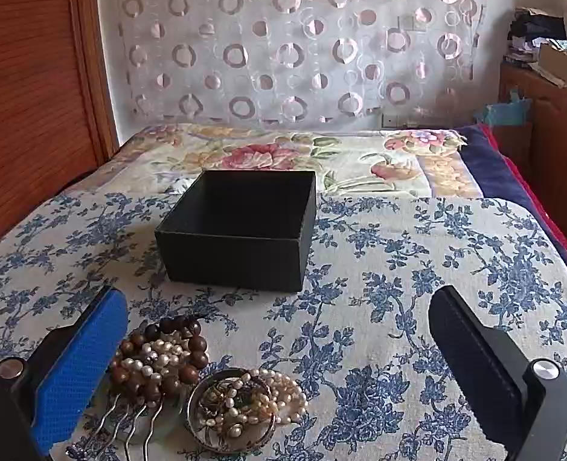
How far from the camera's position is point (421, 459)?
7.33 inches

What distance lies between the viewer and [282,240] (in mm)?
294

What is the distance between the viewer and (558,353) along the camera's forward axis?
0.741ft

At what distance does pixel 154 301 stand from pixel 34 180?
1.01 meters

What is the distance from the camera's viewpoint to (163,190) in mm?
1128

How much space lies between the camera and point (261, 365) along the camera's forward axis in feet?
0.86

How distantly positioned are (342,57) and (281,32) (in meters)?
0.38

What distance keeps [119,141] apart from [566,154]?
2.68m

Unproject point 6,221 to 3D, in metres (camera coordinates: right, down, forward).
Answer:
(-0.836, -0.001, 0.899)

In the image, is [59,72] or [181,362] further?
[59,72]

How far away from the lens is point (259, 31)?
1.92 meters

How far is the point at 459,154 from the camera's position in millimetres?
1243

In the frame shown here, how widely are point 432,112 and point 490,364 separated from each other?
2253 millimetres

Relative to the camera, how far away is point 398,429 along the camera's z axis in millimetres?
207

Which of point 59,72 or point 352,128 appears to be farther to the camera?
point 352,128

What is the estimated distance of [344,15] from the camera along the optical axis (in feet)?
5.97

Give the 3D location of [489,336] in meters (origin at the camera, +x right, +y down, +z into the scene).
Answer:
(0.050, 0.027, 0.078)

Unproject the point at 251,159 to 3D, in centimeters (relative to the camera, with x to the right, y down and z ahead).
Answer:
(-11.5, -25.5, 131.8)

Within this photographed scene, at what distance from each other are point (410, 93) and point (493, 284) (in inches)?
77.63

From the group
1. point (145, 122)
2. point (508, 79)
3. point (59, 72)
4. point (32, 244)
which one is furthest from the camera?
point (145, 122)

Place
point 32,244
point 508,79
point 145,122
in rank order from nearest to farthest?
point 32,244, point 508,79, point 145,122

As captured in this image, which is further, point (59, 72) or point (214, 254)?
point (59, 72)

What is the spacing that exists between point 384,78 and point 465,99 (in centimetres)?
52.6
